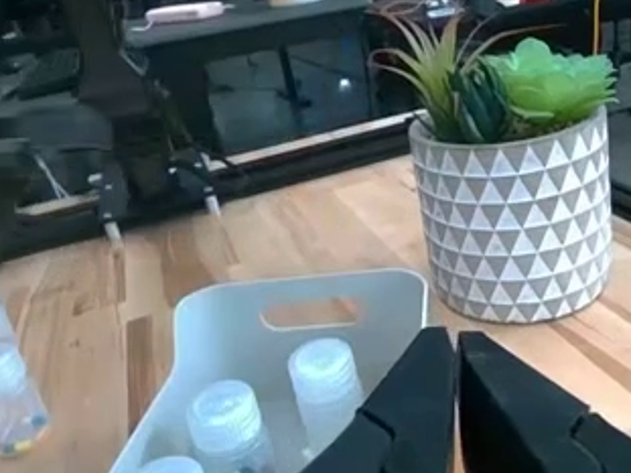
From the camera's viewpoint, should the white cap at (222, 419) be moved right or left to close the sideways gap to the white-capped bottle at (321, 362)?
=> Right
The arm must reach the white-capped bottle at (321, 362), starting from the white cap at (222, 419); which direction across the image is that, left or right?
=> Right
